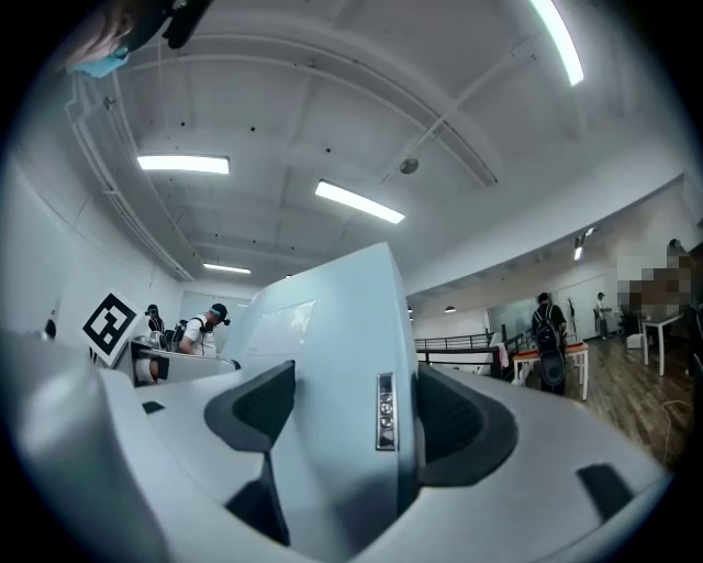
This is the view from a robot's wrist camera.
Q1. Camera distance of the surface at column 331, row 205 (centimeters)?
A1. approximately 314cm

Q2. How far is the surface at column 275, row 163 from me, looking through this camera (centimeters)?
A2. approximately 215cm

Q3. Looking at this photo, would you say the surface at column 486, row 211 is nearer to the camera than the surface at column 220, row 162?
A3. nope

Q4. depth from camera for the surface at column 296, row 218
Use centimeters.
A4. approximately 348cm

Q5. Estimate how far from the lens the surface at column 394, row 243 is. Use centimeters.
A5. approximately 423cm

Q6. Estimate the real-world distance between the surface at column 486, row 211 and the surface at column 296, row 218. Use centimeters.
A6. approximately 374cm

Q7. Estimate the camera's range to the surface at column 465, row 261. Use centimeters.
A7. approximately 252cm

